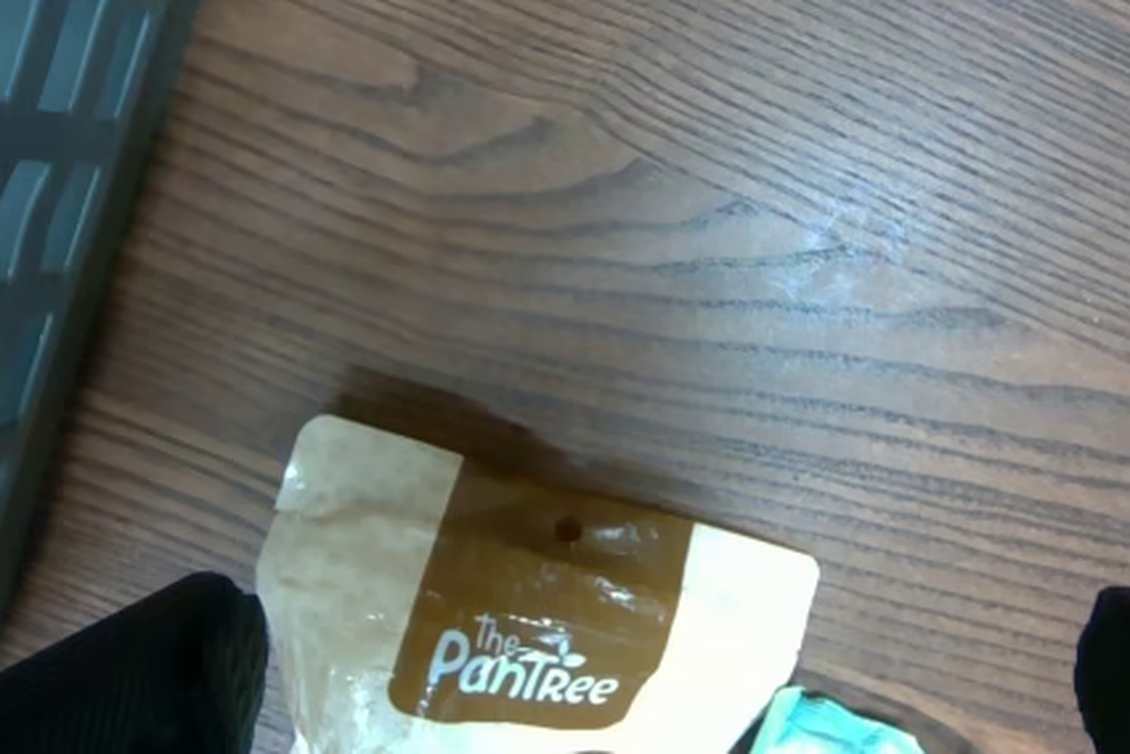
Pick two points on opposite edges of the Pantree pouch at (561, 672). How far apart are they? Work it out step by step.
Real size ≈ 14.3 cm
Opposite edges: (258, 585), (747, 726)
Size in pixels = √((747 - 258)² + (726 - 585)²) = 509 px
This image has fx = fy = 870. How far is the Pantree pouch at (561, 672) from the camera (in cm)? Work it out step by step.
Depth = focal length · real size / size in pixels = 870 · 14.3 / 509 = 24.4 cm
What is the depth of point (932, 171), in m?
0.255
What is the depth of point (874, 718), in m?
0.271
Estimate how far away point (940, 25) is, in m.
0.251
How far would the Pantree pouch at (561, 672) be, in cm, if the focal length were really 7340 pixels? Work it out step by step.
Depth = focal length · real size / size in pixels = 7340 · 14.3 / 509 = 206.2 cm
